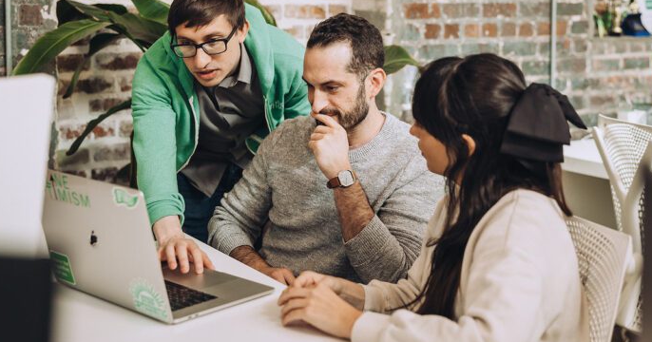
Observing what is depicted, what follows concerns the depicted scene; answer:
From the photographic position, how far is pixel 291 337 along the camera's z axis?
133 centimetres

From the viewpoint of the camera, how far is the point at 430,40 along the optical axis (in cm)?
348

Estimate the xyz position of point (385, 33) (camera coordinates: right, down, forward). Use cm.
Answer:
(24, -56, 339)

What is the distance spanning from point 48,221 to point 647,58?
9.96 feet

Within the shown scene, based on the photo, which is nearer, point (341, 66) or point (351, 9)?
point (341, 66)

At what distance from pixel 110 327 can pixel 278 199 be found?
0.83 m

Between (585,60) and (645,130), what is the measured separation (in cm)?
162

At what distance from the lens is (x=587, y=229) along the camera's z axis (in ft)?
4.36

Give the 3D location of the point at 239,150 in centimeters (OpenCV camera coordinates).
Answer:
(-27, -7, 264)

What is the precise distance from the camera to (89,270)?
4.96ft

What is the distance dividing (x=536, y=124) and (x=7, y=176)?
801mm

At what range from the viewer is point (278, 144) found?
2.20m

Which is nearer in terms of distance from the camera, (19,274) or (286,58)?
(19,274)

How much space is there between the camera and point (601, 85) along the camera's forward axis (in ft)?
12.5

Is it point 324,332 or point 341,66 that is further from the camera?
point 341,66

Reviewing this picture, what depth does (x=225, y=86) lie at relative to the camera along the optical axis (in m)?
2.42

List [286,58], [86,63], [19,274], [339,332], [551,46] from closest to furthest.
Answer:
[19,274], [339,332], [286,58], [86,63], [551,46]

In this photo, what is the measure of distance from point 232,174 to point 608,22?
6.76ft

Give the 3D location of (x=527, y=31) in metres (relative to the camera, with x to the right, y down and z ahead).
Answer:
(0.89, -0.62, 3.67)

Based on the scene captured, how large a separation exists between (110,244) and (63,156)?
1754 millimetres

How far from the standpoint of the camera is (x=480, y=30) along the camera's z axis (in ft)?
11.8

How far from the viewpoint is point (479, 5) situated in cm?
356

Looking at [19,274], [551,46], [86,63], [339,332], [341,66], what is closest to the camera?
[19,274]
